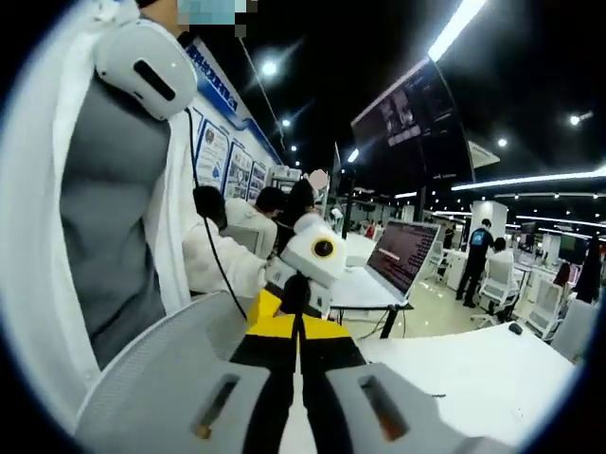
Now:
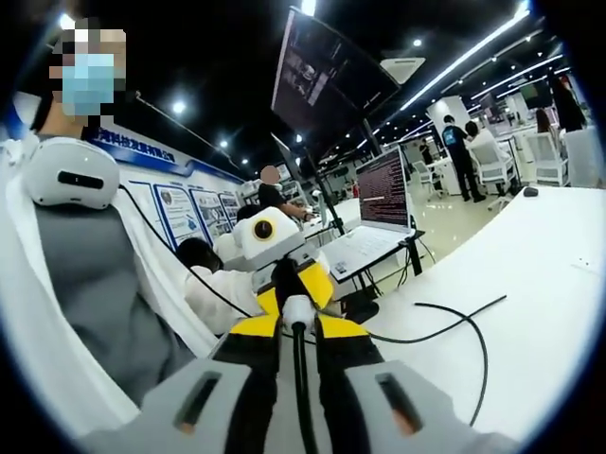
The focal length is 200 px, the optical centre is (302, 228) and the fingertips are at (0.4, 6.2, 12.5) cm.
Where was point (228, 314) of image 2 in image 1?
[216, 281]
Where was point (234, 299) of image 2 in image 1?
[230, 273]
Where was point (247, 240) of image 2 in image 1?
[299, 245]
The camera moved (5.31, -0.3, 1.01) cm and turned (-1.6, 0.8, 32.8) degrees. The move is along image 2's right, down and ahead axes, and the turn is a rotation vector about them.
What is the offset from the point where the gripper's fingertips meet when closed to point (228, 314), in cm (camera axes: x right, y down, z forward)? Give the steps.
Match in image 1: (216, 281)
Lens distortion: too large to triangulate
Depth ≈ 29.2 cm
Right of the camera ≈ -12.1 cm
Down from the camera ≈ 14.2 cm
Offset = (right, down, depth) - fingertips = (-12.1, 14.2, 29.2) - (0.4, 6.2, 12.5) = (-12.5, 8.0, 16.7) cm
Between the fingers? no
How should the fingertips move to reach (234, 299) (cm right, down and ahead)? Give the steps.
Match in image 1: (230, 273)
Lens distortion: too large to triangulate
Depth ≈ 31.1 cm
Right of the camera ≈ -11.5 cm
Down from the camera ≈ 12.1 cm
Offset = (right, down, depth) - fingertips = (-11.5, 12.1, 31.1) - (0.4, 6.2, 12.5) = (-11.9, 5.9, 18.6) cm
Between the fingers? no
